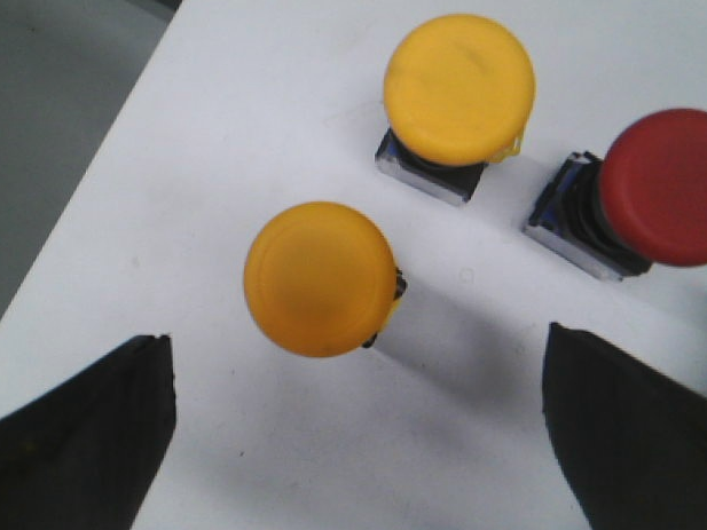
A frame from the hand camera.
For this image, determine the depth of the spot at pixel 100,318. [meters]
0.218 m
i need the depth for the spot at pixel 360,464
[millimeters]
209 mm
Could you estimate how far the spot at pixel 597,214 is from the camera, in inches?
6.2 in
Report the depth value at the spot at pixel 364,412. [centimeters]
21.0 cm
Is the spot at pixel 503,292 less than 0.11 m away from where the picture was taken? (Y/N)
N
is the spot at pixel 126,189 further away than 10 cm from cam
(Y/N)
Y
